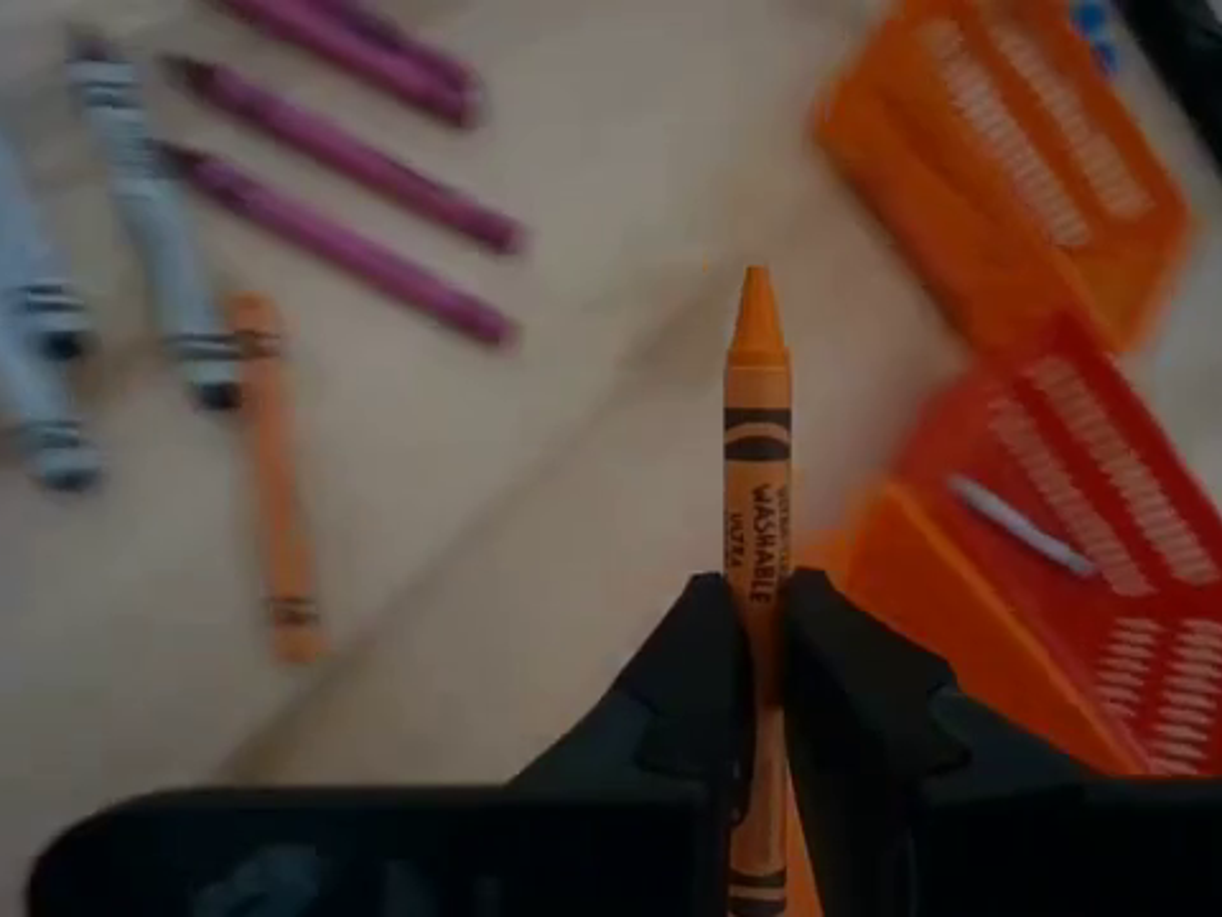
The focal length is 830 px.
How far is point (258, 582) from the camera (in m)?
0.19
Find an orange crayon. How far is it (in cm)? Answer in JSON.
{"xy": [255, 319], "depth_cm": 19.3}
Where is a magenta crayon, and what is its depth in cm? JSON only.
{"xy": [250, 199], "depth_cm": 19.9}
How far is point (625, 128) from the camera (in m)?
0.27
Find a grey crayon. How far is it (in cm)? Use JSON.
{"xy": [103, 75], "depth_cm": 18.6}
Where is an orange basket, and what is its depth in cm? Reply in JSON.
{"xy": [968, 166], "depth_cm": 29.1}
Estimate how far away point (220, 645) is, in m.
0.18
